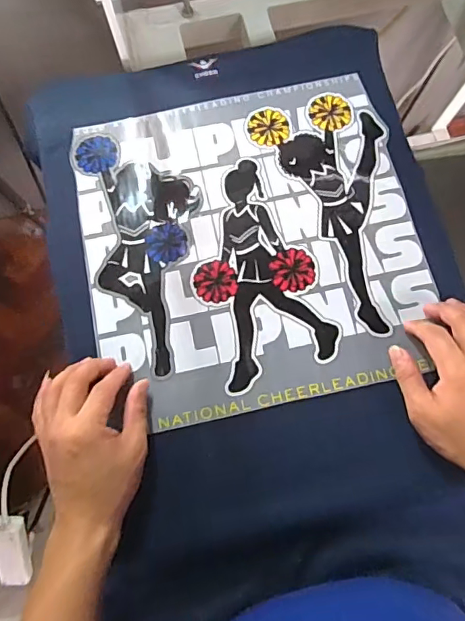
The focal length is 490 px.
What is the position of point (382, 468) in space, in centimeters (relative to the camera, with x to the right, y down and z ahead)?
(13.7, 14.1, 48.2)

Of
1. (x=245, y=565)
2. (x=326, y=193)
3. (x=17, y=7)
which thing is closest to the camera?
(x=245, y=565)

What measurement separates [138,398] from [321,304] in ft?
0.658

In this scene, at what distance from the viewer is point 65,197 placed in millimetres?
529

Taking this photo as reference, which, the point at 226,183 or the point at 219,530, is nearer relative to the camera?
the point at 219,530

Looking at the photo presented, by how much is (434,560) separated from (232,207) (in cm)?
37.3

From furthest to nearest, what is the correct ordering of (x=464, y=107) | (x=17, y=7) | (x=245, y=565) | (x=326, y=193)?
1. (x=464, y=107)
2. (x=17, y=7)
3. (x=326, y=193)
4. (x=245, y=565)

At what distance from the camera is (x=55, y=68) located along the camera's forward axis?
0.781 meters

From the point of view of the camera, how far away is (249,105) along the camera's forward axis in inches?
21.49

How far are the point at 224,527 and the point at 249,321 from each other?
0.185 m

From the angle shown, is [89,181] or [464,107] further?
[464,107]

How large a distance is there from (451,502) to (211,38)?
67.4cm

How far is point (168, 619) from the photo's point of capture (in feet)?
1.476

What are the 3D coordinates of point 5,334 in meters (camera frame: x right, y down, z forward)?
(-0.644, 0.063, 1.403)

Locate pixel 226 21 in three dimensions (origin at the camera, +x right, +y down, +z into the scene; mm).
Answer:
(-8, -450, 716)

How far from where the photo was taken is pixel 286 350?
1.635 feet

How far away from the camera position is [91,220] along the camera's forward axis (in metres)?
0.522

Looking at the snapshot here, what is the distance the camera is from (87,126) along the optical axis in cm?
54.7

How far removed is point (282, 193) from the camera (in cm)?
52.8

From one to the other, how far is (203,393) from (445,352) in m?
0.223

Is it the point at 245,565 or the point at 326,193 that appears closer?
the point at 245,565

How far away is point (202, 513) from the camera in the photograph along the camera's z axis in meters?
0.473

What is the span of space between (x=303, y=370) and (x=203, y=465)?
0.129 m
